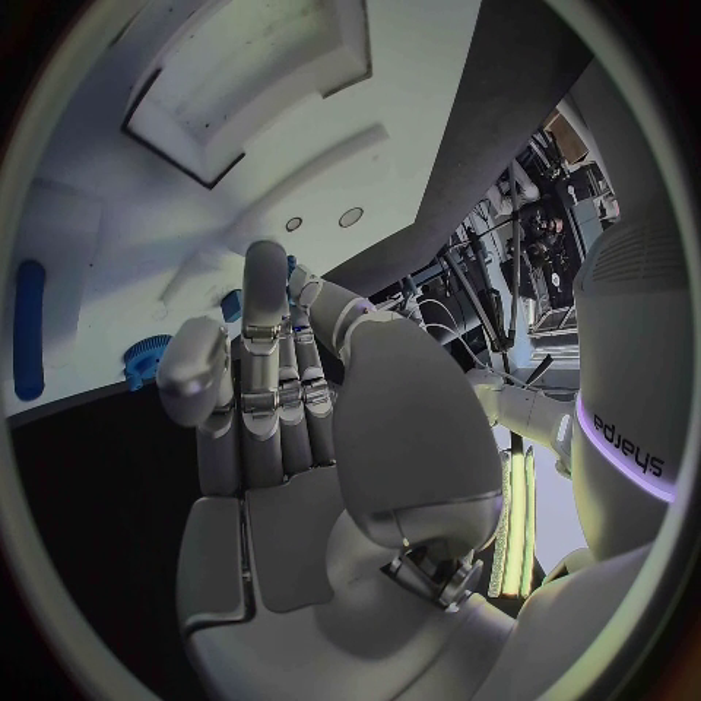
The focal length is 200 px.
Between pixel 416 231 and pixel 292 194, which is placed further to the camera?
pixel 416 231

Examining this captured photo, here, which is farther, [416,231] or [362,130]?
[416,231]

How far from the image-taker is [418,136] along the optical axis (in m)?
0.095

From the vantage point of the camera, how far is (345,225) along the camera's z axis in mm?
164

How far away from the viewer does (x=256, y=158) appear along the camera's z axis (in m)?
0.069

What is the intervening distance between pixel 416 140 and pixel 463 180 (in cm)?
12.9

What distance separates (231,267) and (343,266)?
0.584 feet

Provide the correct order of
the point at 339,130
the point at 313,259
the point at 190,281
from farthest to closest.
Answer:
the point at 313,259 > the point at 190,281 > the point at 339,130

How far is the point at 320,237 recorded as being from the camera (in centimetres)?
16.1

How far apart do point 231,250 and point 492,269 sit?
11.263ft

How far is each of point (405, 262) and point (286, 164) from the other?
1.378 ft

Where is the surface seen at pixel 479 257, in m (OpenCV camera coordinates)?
(0.467, -0.254, 0.559)

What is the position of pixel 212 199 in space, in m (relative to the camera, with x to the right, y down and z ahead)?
(-0.067, -0.060, 0.074)

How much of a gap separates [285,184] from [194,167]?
58mm

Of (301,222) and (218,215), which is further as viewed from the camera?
(301,222)

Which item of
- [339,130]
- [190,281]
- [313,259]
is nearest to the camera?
[339,130]

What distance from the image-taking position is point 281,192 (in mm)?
95

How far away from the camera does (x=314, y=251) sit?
18.3 cm

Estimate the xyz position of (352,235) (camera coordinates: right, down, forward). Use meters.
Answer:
(0.008, -0.094, 0.191)

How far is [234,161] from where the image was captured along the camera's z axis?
0.050 m

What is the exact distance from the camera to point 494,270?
8.003ft

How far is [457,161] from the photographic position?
137 millimetres

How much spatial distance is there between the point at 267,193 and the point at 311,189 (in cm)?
2.7
